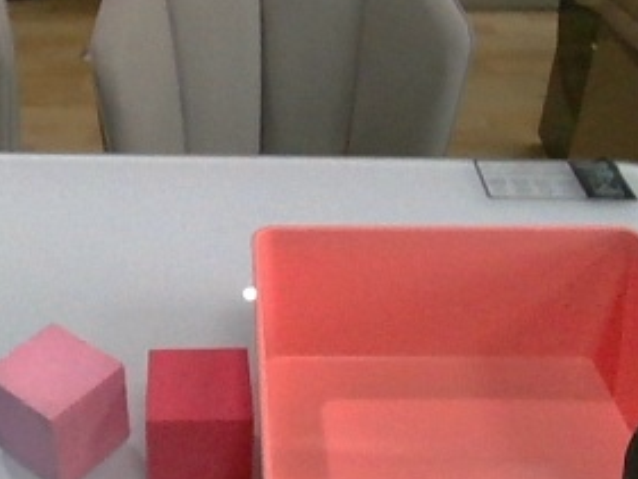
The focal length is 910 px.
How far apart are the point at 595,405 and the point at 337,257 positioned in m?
0.19

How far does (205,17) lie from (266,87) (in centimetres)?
12.2

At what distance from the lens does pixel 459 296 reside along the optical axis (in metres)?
0.61

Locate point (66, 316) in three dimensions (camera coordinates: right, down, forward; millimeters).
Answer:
(-187, 57, 654)

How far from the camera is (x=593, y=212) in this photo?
0.84 m

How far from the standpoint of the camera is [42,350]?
0.53 m

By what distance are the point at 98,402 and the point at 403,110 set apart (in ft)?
2.44

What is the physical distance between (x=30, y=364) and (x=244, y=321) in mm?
185

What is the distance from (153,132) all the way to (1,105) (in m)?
0.20

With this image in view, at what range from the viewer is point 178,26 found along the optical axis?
3.616 feet

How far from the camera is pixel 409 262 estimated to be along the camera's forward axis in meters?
0.59

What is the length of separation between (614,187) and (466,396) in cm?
35.3

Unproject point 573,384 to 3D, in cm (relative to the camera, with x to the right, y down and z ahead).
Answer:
(16.4, 9.6, 62.5)

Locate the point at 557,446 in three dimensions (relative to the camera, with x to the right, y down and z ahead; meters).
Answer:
(0.143, 0.126, 0.577)

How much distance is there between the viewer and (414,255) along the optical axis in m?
0.59

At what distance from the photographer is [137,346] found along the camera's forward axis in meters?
0.63

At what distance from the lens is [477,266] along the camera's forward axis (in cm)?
60.0

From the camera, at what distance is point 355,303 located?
1.989ft
